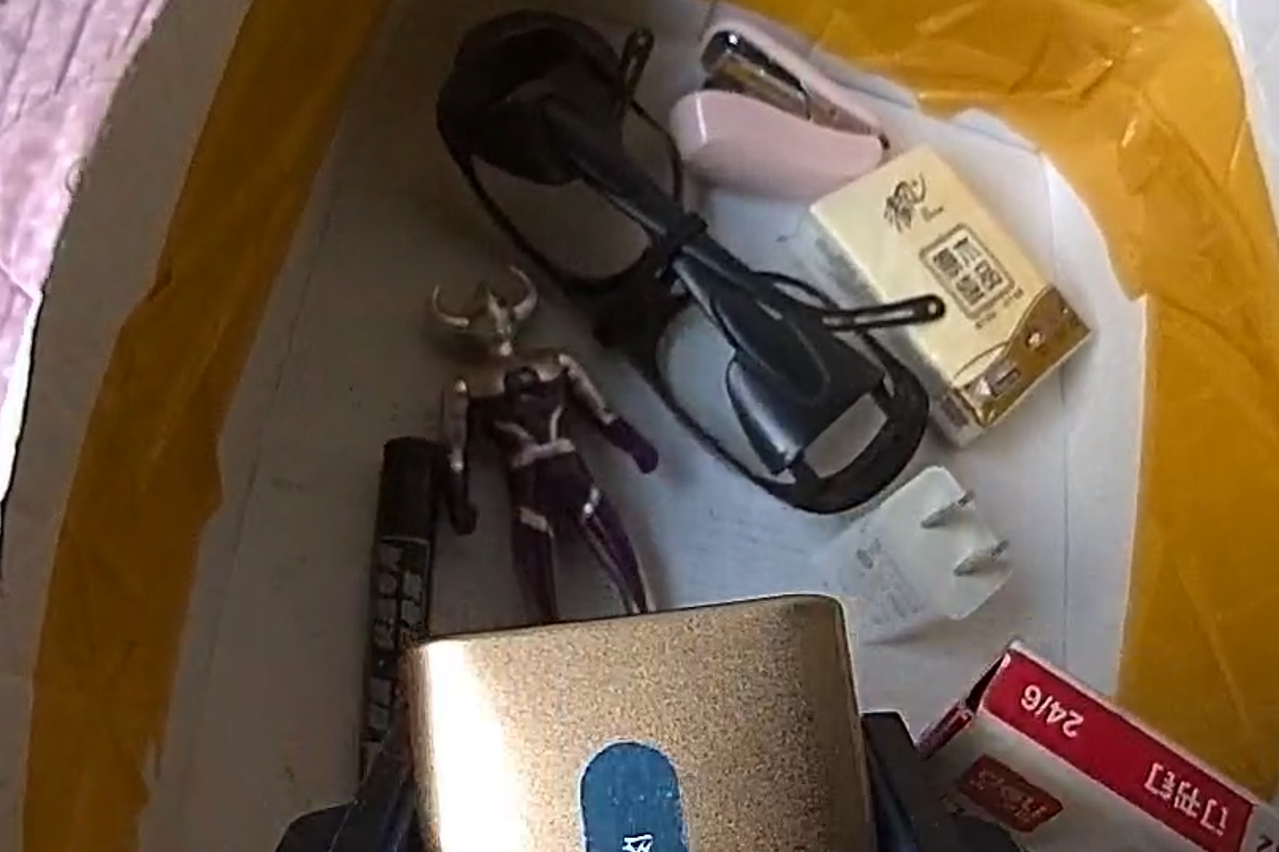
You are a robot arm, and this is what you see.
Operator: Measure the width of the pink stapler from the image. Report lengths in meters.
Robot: 0.047m
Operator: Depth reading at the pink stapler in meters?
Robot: 0.254m
